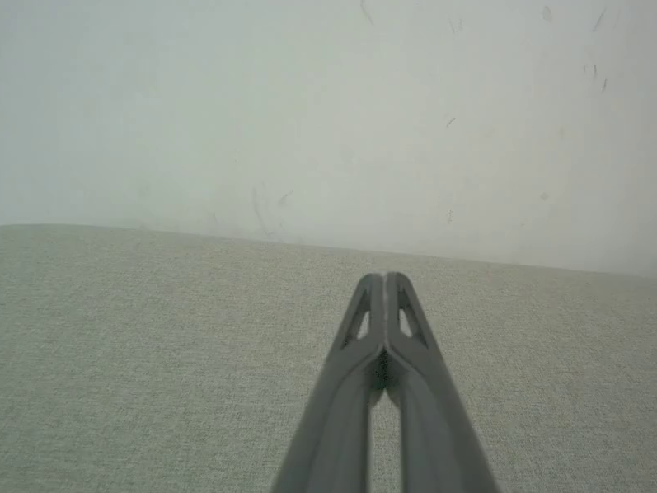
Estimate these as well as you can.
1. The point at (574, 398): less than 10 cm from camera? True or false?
false
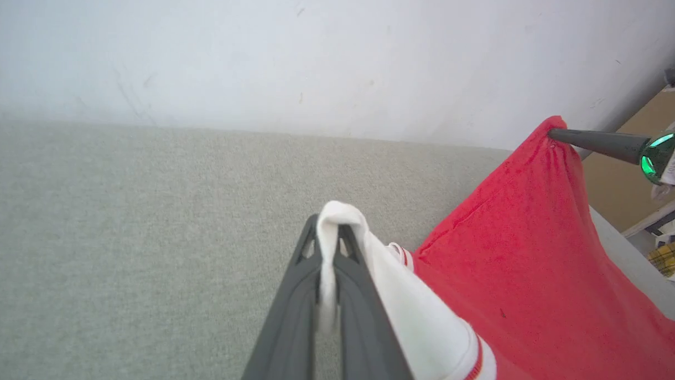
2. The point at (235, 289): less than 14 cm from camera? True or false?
false
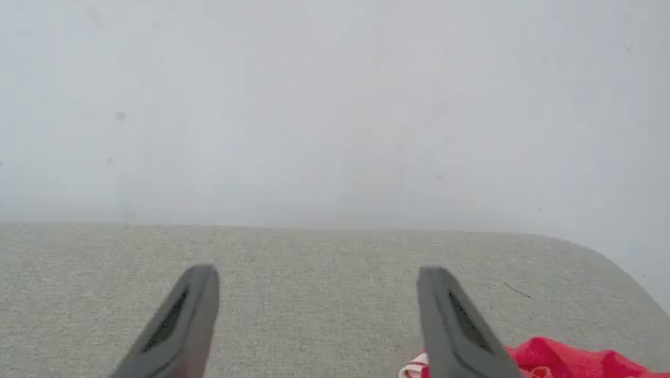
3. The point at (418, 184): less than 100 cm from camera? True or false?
true
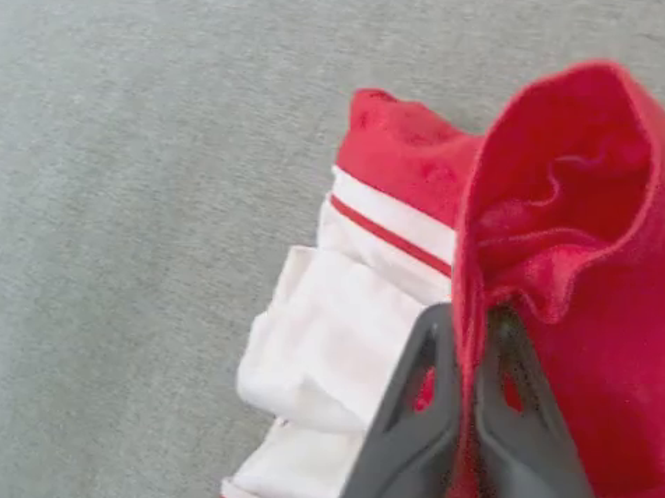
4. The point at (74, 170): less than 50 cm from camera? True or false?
true
